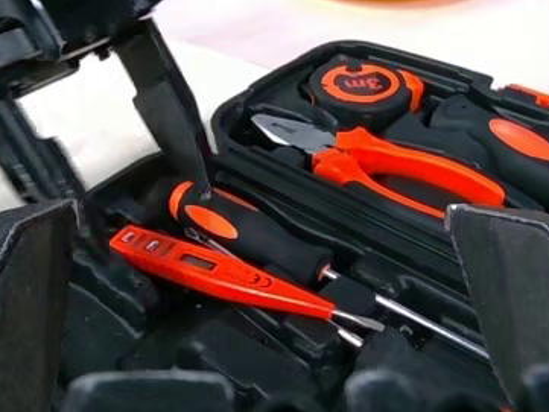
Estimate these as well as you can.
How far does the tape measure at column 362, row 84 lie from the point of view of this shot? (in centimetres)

33.4 cm.

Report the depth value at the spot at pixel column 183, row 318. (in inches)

9.3 in.

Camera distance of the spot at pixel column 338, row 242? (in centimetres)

25.0 cm.

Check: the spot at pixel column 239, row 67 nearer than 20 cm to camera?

No.

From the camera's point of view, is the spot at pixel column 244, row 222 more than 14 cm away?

Yes.

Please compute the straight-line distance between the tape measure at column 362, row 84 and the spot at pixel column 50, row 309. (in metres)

0.276 m.

